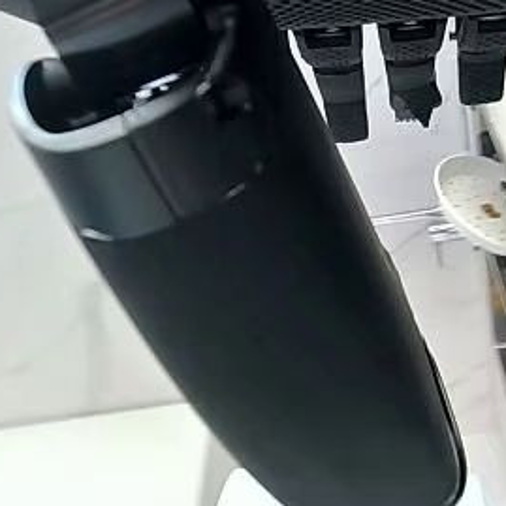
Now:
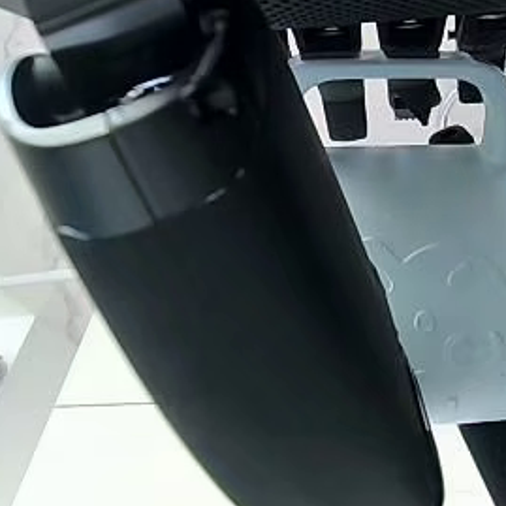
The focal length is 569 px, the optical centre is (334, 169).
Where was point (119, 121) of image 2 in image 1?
moved
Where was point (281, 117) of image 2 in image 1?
on the gripper
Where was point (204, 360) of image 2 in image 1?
on the gripper
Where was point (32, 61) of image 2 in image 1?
on the gripper
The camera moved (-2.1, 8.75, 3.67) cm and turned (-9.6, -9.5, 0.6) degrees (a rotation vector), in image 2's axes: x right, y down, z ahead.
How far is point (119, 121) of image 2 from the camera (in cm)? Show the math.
Match in image 1: it moved, so can't triangulate
Depth by eye ≈ 6.3 cm
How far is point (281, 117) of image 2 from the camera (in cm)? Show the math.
Match in image 1: it moves with the camera, so can't triangulate
Depth by eye ≈ 7.0 cm
